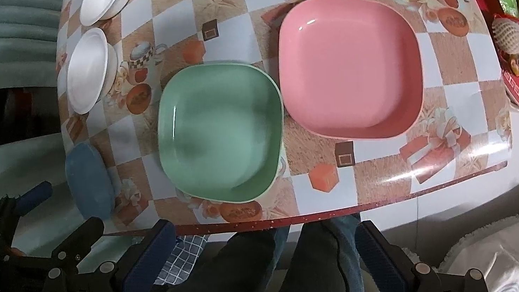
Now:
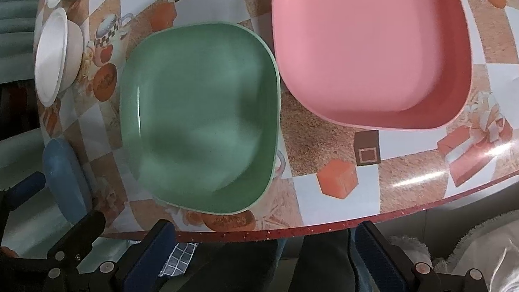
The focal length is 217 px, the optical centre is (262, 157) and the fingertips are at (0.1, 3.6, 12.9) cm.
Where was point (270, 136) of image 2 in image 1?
[275, 146]
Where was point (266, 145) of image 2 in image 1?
[272, 153]
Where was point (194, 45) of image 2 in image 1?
[220, 78]
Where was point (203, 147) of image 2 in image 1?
[224, 154]
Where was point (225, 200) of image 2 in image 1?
[240, 193]
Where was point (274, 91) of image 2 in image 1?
[278, 114]
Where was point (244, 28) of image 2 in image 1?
[258, 69]
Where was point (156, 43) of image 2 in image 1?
[191, 74]
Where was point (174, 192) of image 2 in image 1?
[200, 188]
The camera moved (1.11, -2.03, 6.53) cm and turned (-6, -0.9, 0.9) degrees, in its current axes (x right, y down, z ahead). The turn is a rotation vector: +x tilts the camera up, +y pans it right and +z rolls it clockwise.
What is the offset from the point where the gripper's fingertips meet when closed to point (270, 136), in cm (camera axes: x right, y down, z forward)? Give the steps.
Same point in image 1: (275, 146)
Lens distortion: small
Without the rotation = (275, 146) rotated by (6, 0.9, -0.9) degrees = (278, 123)
Shift in y = 123 - 136 = -13 px
Pixels from centre = 123 - 157 = -34 px
Depth = (focal length * move down - pixels from centre * move ahead) / shift = (217 * (-2.03) - (-34) * 6.53) / (-13) = (-440.51 - (-222.02)) / (-13) = -218.49 / (-13) = 16.8 cm
Right of the camera = (x - centre x) * depth / focal length = (270 - 262) * 16.8 / 217 = 0.6 cm
Down from the camera = (y - centre y) * depth / focal length = (136 - 157) * 16.8 / 217 = -1.6 cm
From the fingertips = (right, down, depth) - fingertips = (0.6, -1.6, 16.8) - (0.1, 3.6, 12.9) = (0.5, -5.2, 3.9) cm
Between the fingers? no
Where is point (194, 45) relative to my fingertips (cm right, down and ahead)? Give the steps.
Same point in image 1: (220, 78)
Lens distortion: too large to triangulate
Depth by eye ≈ 15.4 cm
Right of the camera ≈ -5.6 cm
Down from the camera ≈ -9.1 cm
From the fingertips = (right, down, depth) - fingertips = (-5.6, -9.1, 15.4) - (0.1, 3.6, 12.9) = (-5.7, -12.7, 2.5) cm
Between the fingers? no
